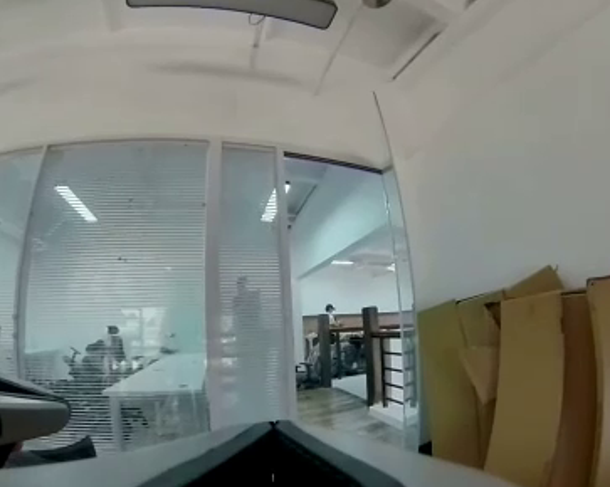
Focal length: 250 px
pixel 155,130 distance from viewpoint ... 1.45 metres
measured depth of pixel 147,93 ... 1.51 metres
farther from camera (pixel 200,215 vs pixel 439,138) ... Pixel 439,138
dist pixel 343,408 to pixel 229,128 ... 3.00 metres
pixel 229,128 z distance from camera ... 1.63 metres
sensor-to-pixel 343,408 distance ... 2.55 metres
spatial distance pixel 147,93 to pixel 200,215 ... 1.04 metres
